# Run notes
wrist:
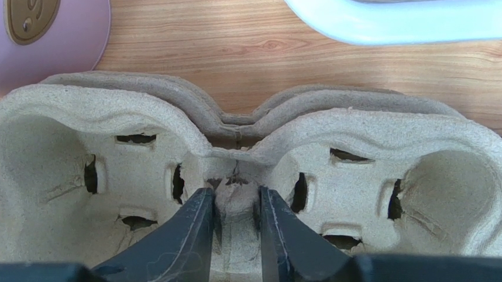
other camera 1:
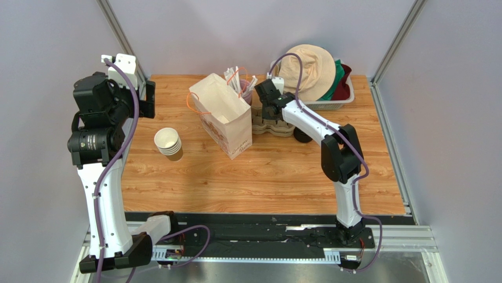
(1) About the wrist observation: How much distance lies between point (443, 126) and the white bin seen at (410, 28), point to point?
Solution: 3.5 centimetres.
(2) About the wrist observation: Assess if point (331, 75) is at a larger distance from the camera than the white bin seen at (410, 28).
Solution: Yes.
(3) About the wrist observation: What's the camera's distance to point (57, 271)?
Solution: 3.3 centimetres.
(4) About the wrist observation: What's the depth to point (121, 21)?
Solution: 23.4 centimetres.
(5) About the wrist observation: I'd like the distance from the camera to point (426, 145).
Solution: 13.1 centimetres.
